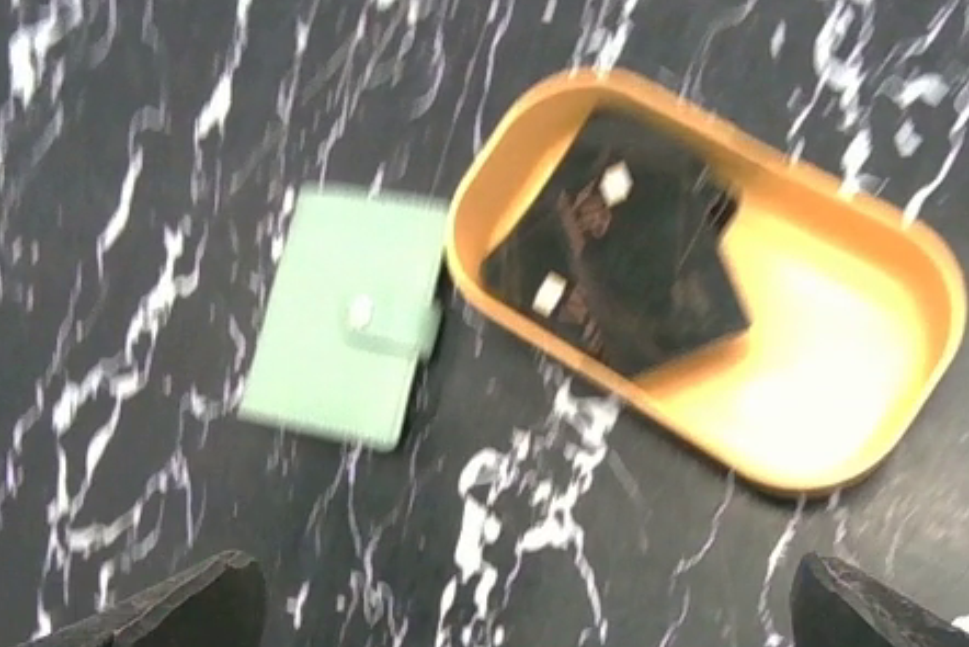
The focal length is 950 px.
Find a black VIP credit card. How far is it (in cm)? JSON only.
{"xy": [606, 264], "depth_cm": 36.3}
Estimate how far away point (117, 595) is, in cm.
43.3
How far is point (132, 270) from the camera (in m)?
0.46
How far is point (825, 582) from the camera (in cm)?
13.0
